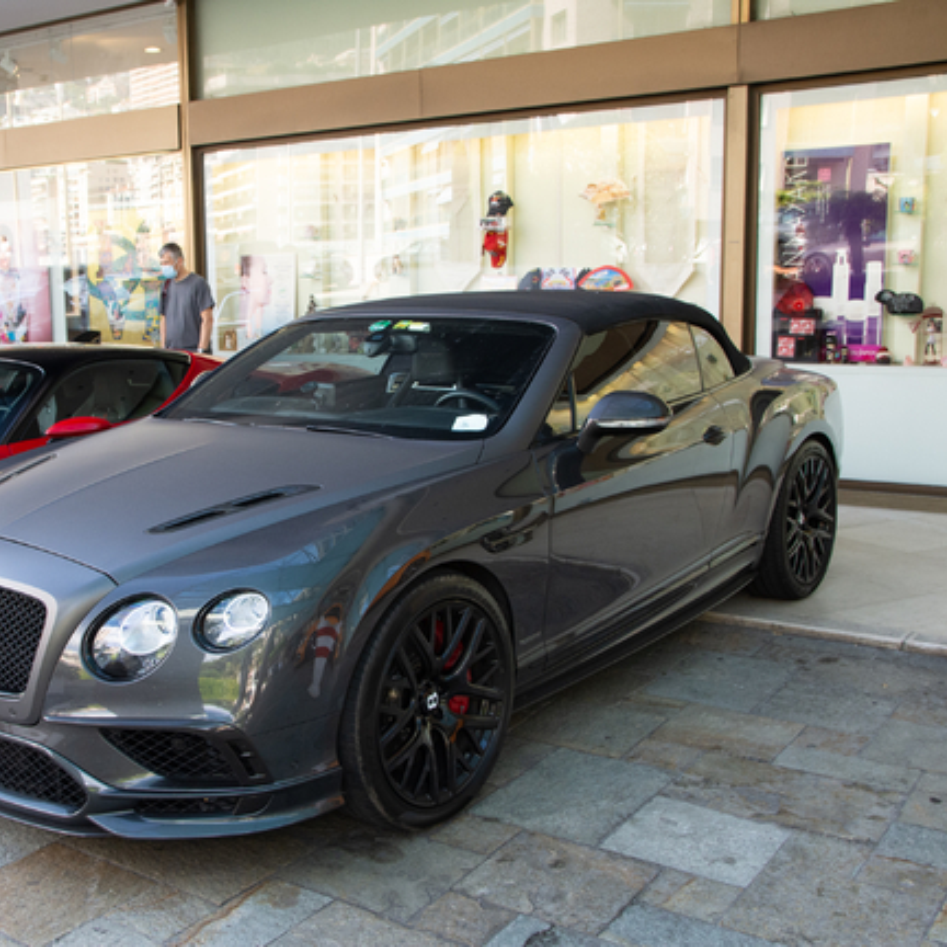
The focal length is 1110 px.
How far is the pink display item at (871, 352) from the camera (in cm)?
828.1
